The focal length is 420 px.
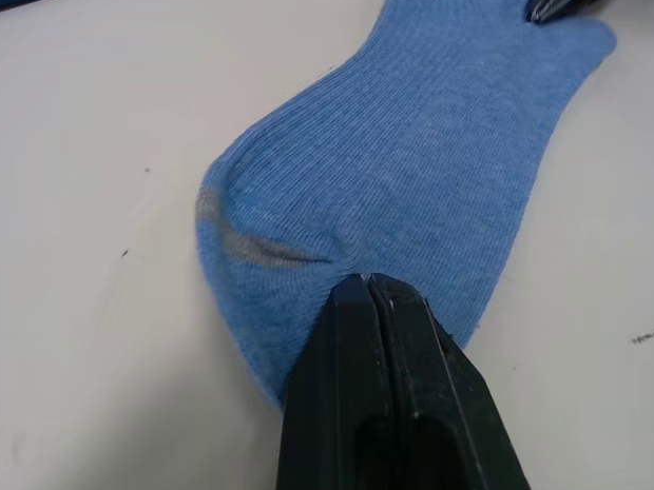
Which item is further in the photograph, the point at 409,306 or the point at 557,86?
the point at 557,86

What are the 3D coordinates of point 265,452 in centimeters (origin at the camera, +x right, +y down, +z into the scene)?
(-1.2, 4.0, 8.1)

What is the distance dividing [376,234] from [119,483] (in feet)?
0.247

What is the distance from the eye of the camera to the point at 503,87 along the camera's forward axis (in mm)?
143

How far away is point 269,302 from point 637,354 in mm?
90

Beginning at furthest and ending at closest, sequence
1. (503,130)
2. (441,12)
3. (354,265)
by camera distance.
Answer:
(441,12)
(503,130)
(354,265)

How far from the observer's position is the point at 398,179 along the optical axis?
11.5 cm

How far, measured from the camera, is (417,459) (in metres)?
0.057

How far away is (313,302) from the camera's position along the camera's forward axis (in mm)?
91

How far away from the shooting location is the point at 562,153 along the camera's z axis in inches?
5.26

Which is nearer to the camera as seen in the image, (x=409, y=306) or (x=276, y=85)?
(x=409, y=306)

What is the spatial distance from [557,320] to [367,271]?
5.0cm

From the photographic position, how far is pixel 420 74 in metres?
0.142

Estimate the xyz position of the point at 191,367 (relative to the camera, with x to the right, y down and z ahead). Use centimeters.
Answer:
(-2.9, 2.6, 8.9)

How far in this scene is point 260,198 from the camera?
0.105 m

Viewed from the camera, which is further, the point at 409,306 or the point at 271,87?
the point at 271,87

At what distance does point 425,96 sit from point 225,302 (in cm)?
9.3

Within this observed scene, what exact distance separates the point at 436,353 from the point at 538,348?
0.047 m

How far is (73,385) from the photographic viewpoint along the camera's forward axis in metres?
0.087

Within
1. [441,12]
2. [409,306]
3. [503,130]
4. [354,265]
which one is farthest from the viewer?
[441,12]

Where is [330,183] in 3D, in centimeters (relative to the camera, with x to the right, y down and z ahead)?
(0.1, -1.6, 11.1)

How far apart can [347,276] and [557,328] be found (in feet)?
0.178

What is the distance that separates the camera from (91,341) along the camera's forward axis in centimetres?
9.2
